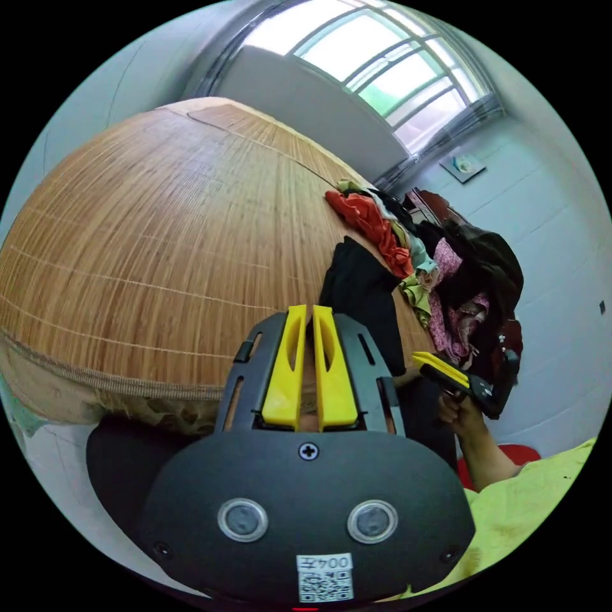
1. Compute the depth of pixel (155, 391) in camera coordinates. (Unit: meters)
0.130m.
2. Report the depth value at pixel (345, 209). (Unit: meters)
0.555m.
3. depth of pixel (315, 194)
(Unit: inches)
21.3in.
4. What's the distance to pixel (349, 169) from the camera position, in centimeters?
125.6cm.
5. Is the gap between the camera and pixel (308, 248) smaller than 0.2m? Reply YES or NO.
NO.
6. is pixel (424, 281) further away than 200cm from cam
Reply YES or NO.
NO.
